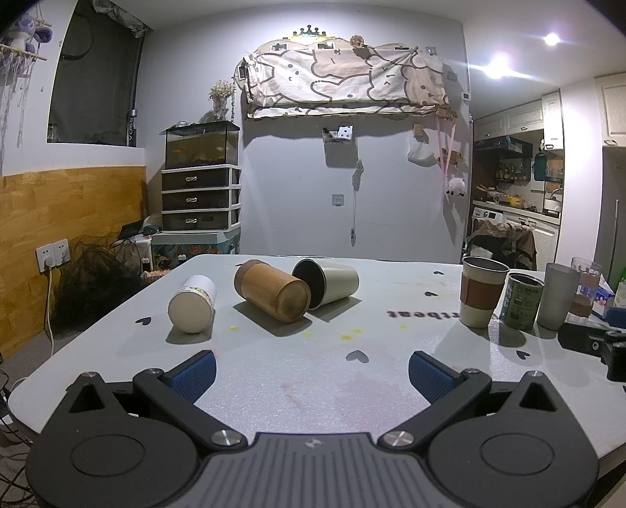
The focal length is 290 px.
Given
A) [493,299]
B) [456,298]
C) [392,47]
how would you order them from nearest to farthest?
[493,299], [456,298], [392,47]

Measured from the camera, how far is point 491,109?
87.72 inches

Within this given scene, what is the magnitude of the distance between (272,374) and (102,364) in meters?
0.225

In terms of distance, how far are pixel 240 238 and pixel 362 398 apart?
1243 mm

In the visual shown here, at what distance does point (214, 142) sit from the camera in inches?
43.04

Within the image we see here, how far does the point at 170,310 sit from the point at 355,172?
113.2 cm

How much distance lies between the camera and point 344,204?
132.7 centimetres

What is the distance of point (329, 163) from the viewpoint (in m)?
1.265

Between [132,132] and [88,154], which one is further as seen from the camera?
[132,132]

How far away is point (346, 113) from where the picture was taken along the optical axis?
114.4 centimetres

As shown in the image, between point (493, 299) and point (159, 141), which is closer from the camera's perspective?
point (493, 299)

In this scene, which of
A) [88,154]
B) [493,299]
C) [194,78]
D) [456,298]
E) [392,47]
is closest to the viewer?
[493,299]

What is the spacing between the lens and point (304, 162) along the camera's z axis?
1268 mm

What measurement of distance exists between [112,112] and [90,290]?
0.954 m

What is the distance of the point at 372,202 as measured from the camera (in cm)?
131.3

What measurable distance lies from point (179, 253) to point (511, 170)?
11.506 feet

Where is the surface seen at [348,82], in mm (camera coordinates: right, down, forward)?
(168, -924, 1091)

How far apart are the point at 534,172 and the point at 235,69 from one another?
2968 millimetres

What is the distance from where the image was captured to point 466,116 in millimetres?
1113

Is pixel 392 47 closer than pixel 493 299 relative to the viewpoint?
No

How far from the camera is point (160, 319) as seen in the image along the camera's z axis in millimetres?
424

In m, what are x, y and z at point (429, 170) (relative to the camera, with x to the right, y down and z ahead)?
(0.558, -0.546, 1.232)

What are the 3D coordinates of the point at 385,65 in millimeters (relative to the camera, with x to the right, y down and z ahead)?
(344, -1032, 1051)
